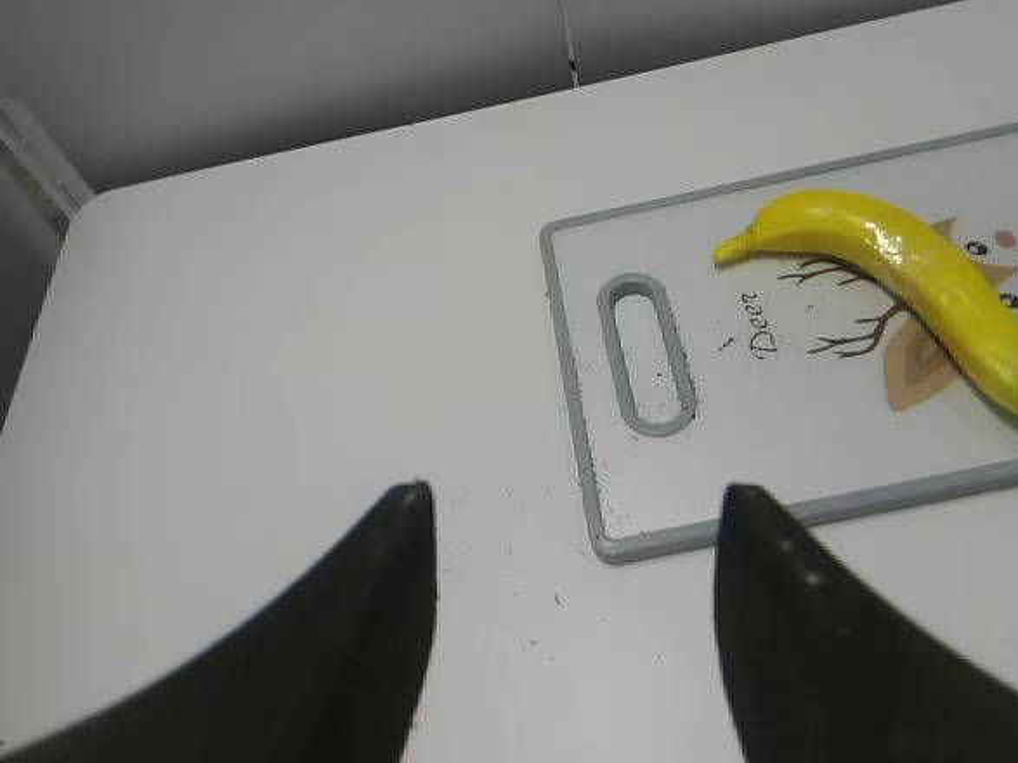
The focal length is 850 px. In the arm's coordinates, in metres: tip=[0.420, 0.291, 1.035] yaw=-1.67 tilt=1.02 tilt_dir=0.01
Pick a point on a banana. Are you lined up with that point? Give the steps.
Banana: at (861, 229)
Going straight down, the gripper lands: below the picture
Error right in the picture ≈ 0.117 m
Error up in the picture ≈ 0.272 m
Picture right, in the arm's axes = (cos(yaw), sin(yaw)) = (cos(-1.67), sin(-1.67)) = (-0.099, -0.995)
Picture up, in the arm's axes = (-sin(yaw), cos(yaw)) = (0.995, -0.099)
Move = error right * picture right + error up * picture up = 0.117 * (-0.099, -0.995) + 0.272 * (0.995, -0.099) = (0.259, -0.143) m
New position = tip + move = (0.420, 0.291) + (0.259, -0.143) = (0.679, 0.148) m
Distance to move = sqrt(0.259^2 + (-0.143)^2) = 0.296 m
Lined up (within 0.02 m)? 0.296 >= 0.02, so no
